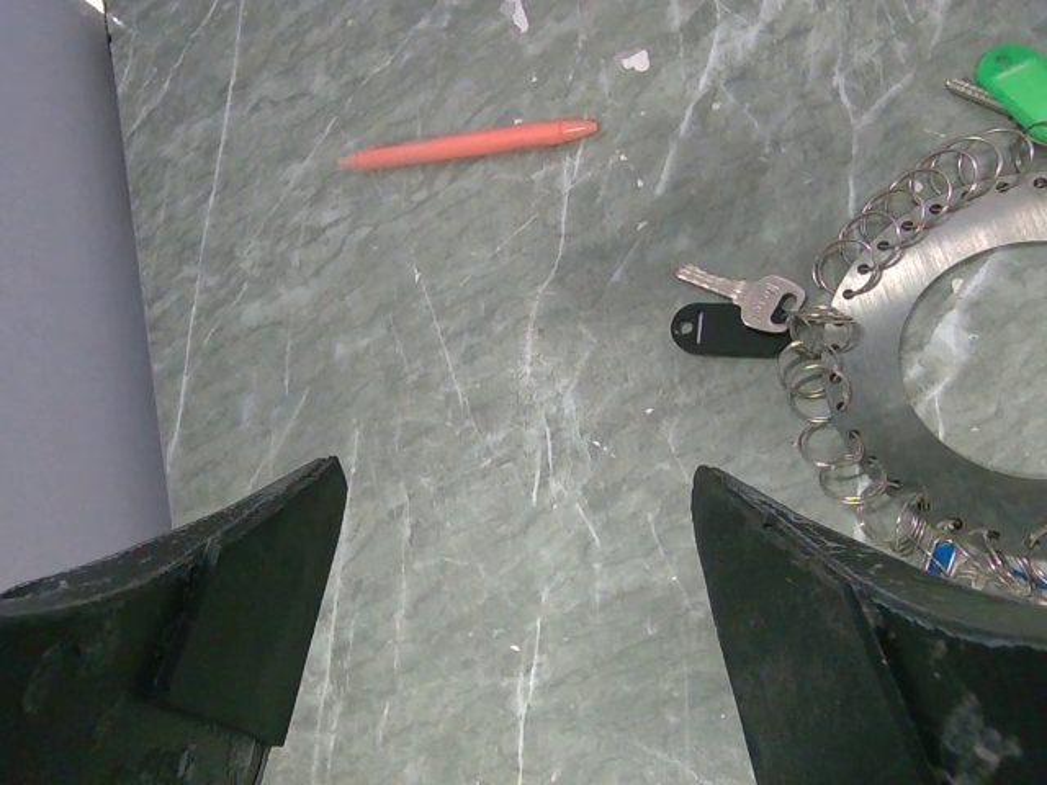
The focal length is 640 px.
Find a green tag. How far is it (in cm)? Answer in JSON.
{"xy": [1011, 72], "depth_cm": 24.1}
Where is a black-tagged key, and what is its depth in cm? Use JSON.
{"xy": [707, 327], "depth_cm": 26.8}
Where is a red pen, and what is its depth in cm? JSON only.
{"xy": [553, 131], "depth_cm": 30.4}
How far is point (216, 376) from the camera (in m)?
0.368
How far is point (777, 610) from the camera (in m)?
0.101
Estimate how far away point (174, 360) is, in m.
0.382
